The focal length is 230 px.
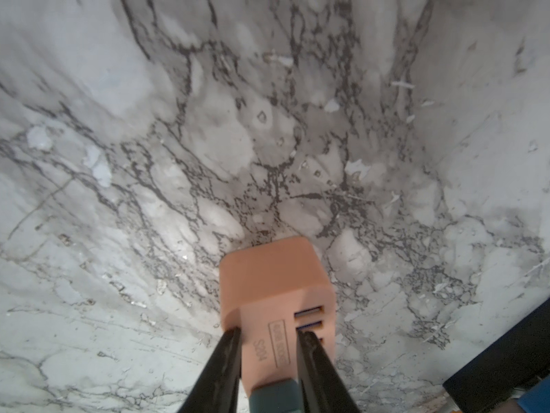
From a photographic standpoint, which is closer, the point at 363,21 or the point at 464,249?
the point at 363,21

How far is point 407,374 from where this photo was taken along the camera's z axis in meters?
0.226

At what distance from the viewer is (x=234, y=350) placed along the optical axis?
0.083 m

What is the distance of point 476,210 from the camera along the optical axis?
0.460 feet

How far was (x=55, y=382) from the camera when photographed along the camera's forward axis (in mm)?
126

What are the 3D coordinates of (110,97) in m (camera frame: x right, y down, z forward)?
(-0.054, -0.033, 0.074)

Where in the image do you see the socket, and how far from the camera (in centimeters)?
(272, 282), 9.5 centimeters

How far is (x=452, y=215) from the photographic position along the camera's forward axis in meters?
0.137

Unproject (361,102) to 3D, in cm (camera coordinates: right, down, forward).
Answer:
(3.4, -3.9, 9.5)

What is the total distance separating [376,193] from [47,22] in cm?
13.3

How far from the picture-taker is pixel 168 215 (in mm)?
97

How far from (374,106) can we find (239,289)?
9.0cm

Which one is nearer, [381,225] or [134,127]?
[134,127]

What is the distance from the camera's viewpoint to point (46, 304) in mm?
103

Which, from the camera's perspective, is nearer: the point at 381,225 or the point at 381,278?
the point at 381,225

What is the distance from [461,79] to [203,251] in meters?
0.133

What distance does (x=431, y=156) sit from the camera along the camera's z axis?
11.5cm

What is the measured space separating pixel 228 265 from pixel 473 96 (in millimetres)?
129
